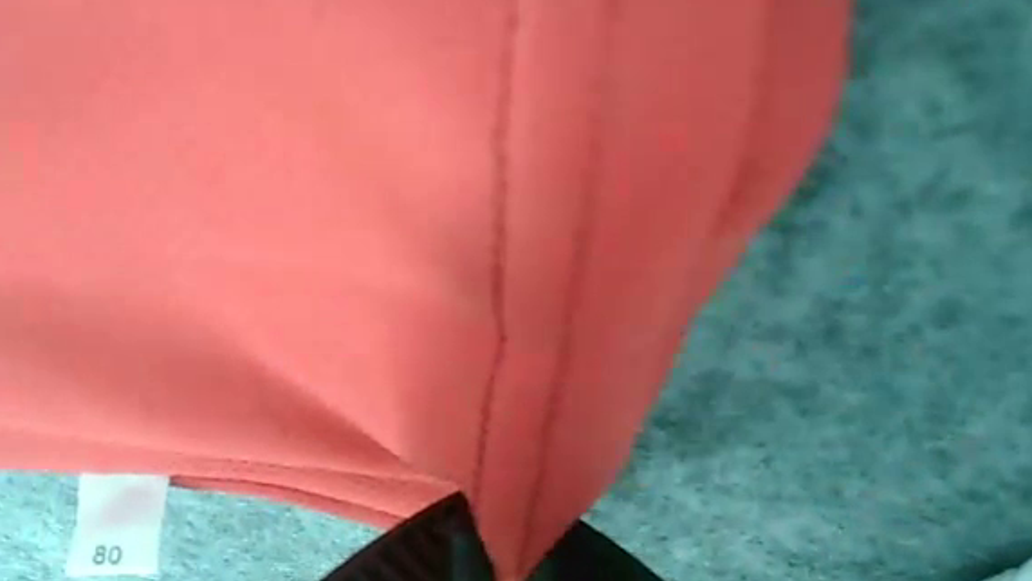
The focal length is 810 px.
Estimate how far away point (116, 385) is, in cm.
11.4
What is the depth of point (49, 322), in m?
0.109
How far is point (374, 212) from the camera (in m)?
0.089
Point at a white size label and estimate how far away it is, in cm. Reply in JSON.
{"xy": [116, 524], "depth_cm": 15.6}
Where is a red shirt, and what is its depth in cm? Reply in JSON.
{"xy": [329, 186], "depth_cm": 8.8}
